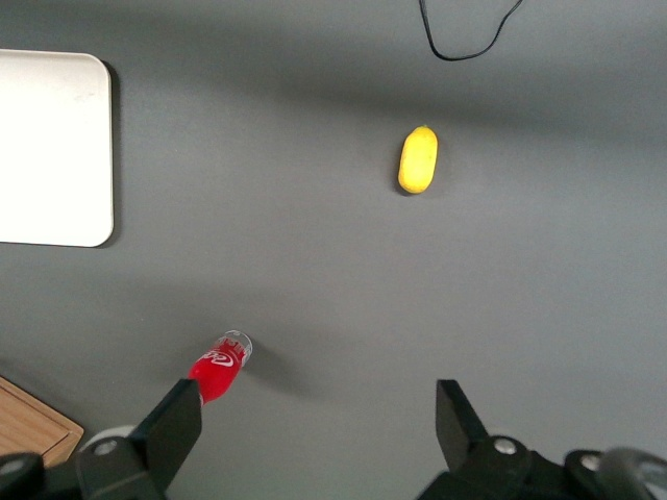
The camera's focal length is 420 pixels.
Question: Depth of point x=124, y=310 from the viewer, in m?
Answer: about 0.589 metres

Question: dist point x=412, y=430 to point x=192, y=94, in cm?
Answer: about 57.1 centimetres

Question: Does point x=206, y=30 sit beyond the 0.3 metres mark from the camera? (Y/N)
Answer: Y

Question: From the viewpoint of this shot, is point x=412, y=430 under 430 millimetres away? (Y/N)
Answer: N

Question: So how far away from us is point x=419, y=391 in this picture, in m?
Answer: about 0.616 metres

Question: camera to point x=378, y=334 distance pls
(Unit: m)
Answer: about 0.598 metres

